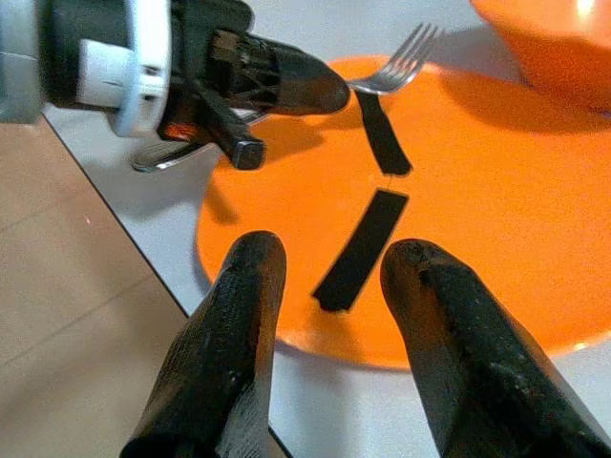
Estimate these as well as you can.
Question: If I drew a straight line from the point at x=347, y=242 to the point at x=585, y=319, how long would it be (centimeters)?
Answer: approx. 9.3 cm

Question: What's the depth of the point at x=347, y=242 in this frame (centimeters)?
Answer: approx. 17.7 cm

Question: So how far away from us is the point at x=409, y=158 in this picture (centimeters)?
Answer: approx. 21.3 cm

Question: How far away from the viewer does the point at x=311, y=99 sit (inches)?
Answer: approx. 7.3 in

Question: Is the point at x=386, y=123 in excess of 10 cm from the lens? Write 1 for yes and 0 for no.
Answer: 1

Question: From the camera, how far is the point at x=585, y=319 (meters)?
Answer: approx. 0.134 m

